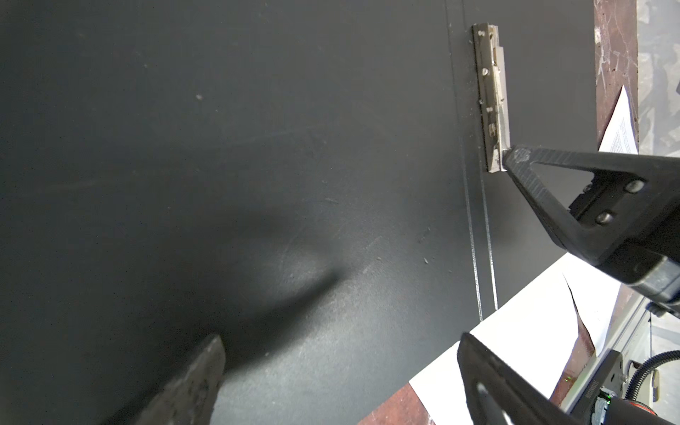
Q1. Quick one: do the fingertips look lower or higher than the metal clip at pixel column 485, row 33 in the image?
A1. In the image, the fingertips appear lower than the metal clip at pixel column 485, row 33.

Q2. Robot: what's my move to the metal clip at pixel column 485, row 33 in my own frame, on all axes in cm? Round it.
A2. 11 cm right, 12 cm up and 14 cm forward, relative to the hand.

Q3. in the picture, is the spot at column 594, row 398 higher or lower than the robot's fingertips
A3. In the picture, the spot at column 594, row 398 appears lower than the robot's fingertips.

